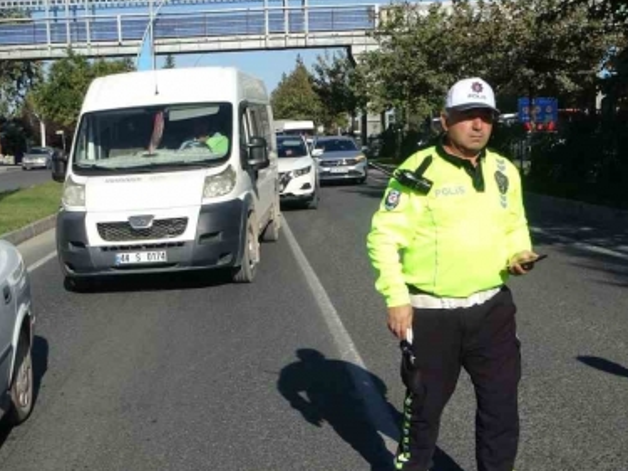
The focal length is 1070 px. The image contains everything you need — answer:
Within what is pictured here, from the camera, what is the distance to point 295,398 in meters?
6.67

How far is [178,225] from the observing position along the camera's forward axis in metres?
10.9

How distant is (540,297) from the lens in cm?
1060

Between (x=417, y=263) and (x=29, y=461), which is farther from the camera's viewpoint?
(x=29, y=461)

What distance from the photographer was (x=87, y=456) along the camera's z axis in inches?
217

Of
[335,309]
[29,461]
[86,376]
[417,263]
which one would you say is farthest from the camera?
[335,309]

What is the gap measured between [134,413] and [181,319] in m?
3.32

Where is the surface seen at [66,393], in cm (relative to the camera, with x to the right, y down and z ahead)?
(-163, 104, 693)

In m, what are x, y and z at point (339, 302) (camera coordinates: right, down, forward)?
(0.24, 0.65, 10.37)

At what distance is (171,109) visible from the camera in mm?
12035

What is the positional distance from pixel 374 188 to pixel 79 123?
62.8 feet

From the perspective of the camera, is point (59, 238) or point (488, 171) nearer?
point (488, 171)

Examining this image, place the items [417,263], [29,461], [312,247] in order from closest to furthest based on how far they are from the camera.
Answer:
1. [417,263]
2. [29,461]
3. [312,247]

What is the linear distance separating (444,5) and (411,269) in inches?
1484

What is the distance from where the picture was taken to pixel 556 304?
10154mm

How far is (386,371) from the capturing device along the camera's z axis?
736 cm

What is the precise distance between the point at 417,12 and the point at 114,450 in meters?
38.7

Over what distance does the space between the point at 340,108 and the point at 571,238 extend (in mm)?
49330

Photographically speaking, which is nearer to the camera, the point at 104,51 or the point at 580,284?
the point at 580,284

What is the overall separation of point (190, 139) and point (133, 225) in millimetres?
1512

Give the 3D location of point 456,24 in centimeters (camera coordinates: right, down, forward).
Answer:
(449, -670, 3437)

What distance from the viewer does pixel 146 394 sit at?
22.5ft

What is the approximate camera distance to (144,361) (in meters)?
7.89
